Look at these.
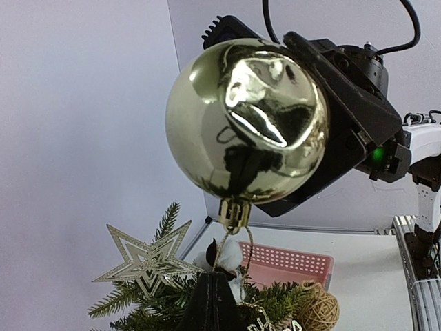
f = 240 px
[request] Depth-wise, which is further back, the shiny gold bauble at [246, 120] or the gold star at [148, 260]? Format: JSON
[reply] {"answer": "gold star"}
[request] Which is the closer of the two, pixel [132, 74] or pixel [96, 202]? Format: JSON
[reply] {"answer": "pixel [96, 202]"}
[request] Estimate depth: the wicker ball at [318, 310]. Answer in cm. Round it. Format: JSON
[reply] {"answer_cm": 19}
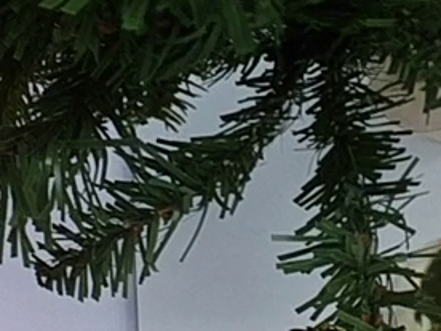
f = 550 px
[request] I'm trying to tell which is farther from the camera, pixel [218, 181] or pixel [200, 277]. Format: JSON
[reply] {"answer": "pixel [200, 277]"}
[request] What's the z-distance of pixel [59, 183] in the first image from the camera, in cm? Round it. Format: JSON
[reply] {"answer_cm": 39}
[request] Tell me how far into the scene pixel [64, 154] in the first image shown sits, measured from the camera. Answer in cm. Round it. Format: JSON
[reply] {"answer_cm": 41}
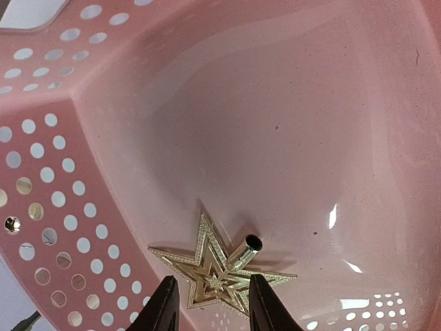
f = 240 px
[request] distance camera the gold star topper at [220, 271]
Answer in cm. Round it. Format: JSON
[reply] {"answer_cm": 13}
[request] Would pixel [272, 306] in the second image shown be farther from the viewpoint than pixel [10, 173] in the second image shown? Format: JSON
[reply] {"answer": true}
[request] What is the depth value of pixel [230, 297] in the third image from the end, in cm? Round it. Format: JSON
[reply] {"answer_cm": 7}
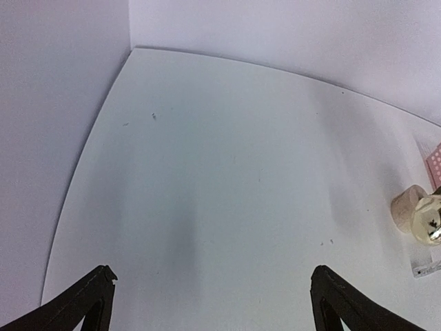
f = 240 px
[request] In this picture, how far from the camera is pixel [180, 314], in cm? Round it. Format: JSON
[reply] {"answer_cm": 21}
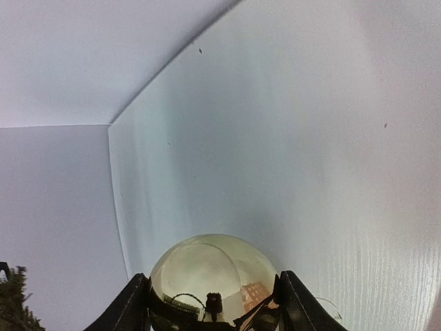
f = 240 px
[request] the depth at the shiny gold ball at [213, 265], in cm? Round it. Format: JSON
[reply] {"answer_cm": 8}
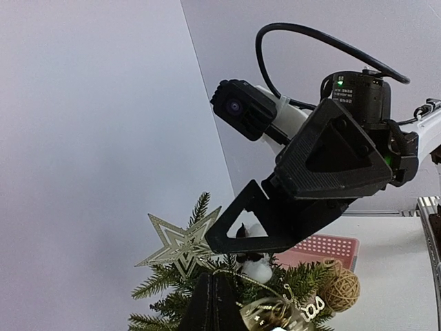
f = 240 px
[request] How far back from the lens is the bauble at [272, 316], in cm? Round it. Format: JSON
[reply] {"answer_cm": 19}
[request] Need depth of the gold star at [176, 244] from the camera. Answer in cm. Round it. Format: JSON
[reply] {"answer_cm": 19}
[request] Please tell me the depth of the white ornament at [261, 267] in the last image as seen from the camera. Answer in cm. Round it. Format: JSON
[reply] {"answer_cm": 22}
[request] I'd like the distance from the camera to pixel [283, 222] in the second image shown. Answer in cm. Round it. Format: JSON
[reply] {"answer_cm": 39}
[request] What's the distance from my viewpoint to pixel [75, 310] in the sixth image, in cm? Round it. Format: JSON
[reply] {"answer_cm": 37}
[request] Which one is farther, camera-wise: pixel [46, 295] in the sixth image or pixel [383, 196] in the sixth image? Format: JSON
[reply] {"answer": "pixel [383, 196] in the sixth image"}
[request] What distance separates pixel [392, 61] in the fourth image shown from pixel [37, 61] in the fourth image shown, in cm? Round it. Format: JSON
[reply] {"answer_cm": 68}
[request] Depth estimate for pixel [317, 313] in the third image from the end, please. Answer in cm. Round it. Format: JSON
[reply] {"answer_cm": 8}
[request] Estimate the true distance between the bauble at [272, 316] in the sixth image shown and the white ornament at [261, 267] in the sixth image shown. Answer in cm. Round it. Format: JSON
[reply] {"answer_cm": 5}
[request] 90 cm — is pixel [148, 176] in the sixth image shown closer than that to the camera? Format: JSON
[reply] {"answer": true}
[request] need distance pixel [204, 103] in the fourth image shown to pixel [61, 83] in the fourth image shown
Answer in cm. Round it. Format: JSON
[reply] {"answer_cm": 23}
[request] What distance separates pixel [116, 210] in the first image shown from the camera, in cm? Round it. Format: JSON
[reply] {"answer_cm": 53}
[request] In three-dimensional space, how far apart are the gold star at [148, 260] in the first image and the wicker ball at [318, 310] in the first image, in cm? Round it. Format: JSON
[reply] {"answer_cm": 18}
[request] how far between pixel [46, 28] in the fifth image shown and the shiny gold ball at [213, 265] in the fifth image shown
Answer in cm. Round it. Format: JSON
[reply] {"answer_cm": 32}
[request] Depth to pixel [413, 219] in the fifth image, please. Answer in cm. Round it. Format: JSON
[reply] {"answer_cm": 11}
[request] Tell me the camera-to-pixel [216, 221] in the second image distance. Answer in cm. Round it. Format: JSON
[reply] {"answer_cm": 44}
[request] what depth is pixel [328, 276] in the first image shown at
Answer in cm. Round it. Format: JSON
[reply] {"answer_cm": 47}
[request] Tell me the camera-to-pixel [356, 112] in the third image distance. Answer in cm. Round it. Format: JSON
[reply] {"answer_cm": 8}
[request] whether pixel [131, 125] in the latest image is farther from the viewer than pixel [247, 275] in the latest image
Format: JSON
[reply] {"answer": true}
